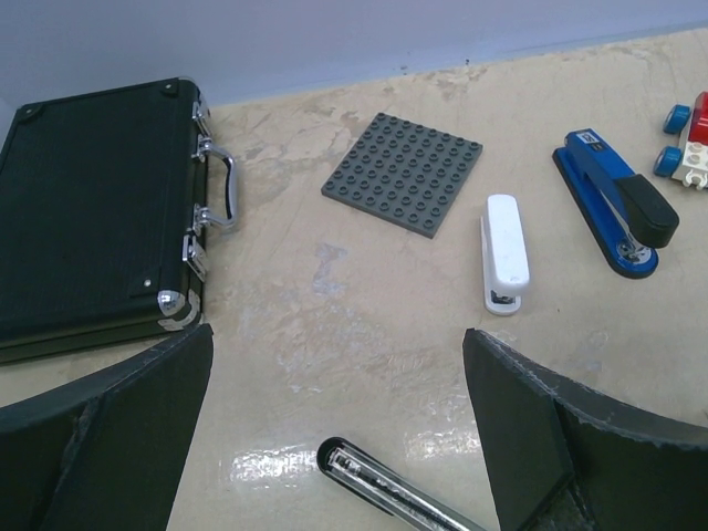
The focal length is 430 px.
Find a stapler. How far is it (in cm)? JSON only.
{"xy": [631, 218], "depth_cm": 35.1}
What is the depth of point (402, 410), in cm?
34.0
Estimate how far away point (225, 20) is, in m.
0.49
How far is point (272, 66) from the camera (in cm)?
54.7
